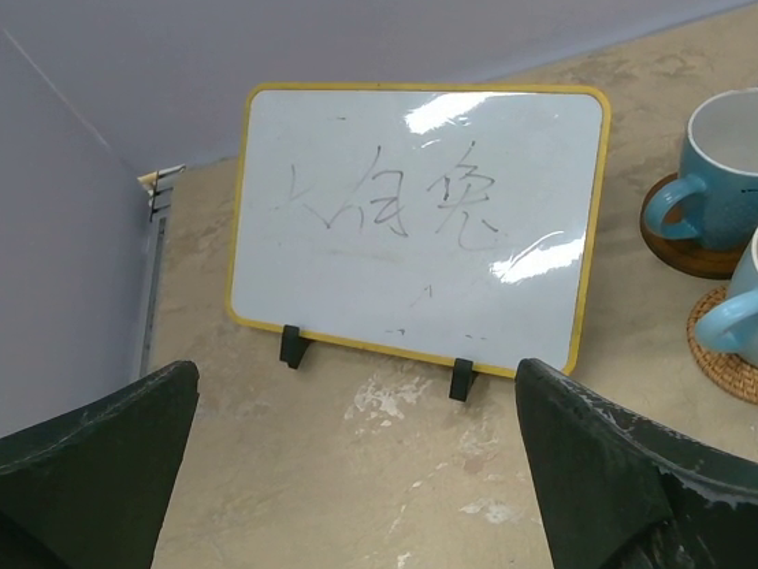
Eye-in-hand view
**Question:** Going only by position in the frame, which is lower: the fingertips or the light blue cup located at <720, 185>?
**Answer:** The fingertips

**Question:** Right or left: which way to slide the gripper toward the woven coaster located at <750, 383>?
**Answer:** right

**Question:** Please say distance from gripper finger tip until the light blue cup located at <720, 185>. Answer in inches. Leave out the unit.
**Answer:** 12.6

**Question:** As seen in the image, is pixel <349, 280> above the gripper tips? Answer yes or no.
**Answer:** Yes

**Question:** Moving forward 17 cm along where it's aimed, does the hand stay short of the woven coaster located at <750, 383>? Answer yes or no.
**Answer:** No

